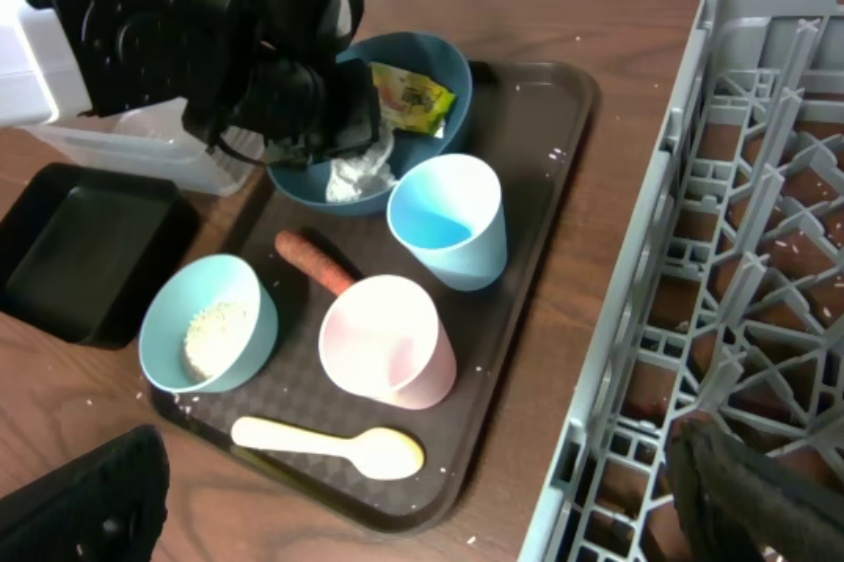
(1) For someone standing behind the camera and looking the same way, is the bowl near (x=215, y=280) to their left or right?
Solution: Left
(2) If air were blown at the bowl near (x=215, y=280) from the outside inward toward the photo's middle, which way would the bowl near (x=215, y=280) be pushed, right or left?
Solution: Right
